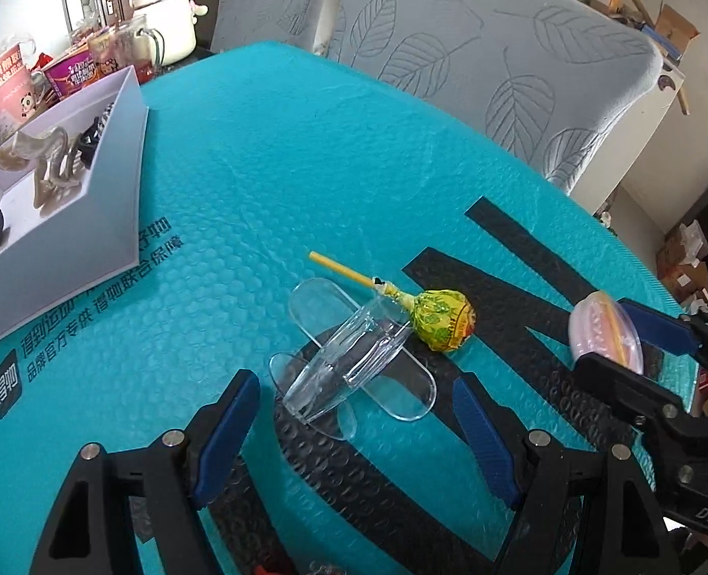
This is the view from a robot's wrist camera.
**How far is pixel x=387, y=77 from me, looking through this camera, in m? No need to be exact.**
0.35

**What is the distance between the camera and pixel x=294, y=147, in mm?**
200

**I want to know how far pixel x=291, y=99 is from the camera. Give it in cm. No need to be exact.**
23

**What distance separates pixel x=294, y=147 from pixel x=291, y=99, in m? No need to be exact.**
0.08

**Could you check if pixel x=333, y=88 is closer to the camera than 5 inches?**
No.

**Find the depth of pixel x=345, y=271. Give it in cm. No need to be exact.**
14

